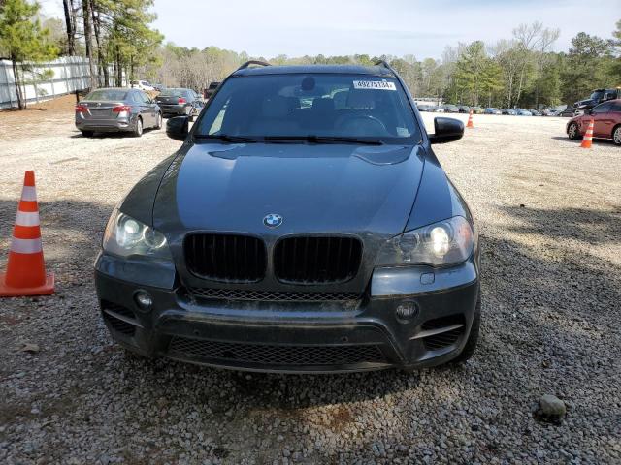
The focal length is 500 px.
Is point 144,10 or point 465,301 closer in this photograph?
point 465,301

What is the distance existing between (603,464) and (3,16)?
25.8 meters

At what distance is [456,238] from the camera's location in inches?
90.4

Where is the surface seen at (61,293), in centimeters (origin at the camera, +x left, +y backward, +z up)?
(189, -382, -46)

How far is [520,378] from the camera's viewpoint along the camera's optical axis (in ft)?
9.18

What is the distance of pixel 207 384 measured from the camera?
8.79ft

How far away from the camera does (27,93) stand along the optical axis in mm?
26734

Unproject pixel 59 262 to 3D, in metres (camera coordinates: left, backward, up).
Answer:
(2.24, -4.49, -0.26)

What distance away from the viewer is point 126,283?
2.26 m

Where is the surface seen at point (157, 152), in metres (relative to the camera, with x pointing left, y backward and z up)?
(3.59, -11.84, 1.88)

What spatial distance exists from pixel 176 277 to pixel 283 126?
159 cm

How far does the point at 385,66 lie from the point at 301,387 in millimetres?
2952

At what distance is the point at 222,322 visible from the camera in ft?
6.91

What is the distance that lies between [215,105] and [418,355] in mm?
2422

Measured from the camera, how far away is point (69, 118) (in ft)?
71.8

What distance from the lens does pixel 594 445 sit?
228 cm

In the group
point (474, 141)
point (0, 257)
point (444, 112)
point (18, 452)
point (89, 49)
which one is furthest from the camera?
point (444, 112)

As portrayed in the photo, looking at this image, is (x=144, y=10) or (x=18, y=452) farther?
(x=144, y=10)

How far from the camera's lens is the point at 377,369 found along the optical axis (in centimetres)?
220

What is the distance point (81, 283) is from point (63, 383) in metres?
1.51

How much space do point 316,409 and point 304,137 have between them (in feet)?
5.57

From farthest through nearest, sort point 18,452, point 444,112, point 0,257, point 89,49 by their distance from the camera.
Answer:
point 444,112
point 89,49
point 0,257
point 18,452

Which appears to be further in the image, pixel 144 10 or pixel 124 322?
pixel 144 10
